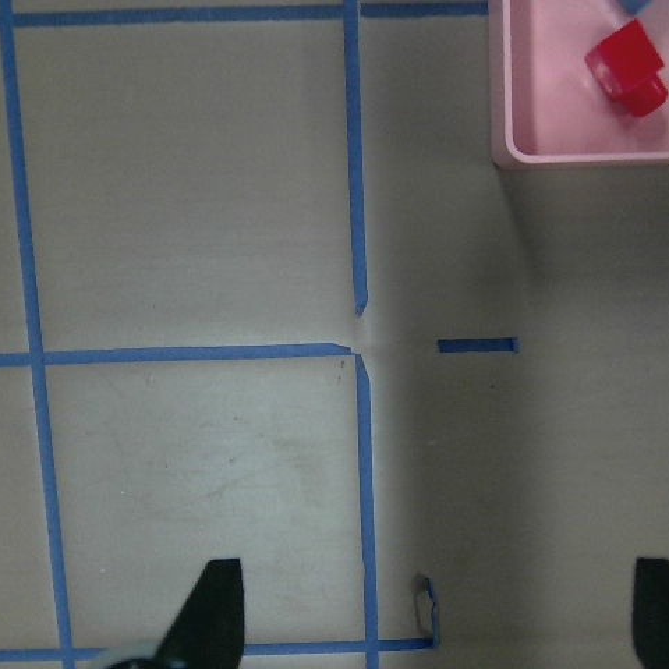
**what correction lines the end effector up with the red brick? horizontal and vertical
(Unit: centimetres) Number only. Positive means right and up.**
+14.0, +20.6

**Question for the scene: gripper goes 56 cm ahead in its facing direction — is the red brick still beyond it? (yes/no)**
no

